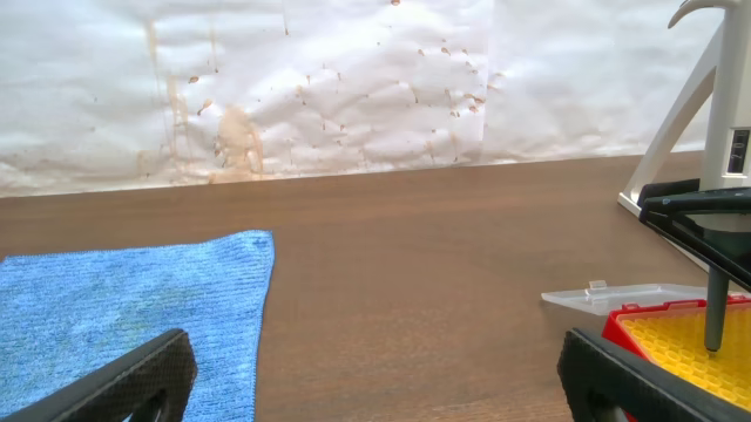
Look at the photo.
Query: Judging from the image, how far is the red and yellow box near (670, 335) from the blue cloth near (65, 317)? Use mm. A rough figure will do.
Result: roughly 484 mm
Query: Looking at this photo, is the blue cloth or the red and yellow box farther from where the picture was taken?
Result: the blue cloth
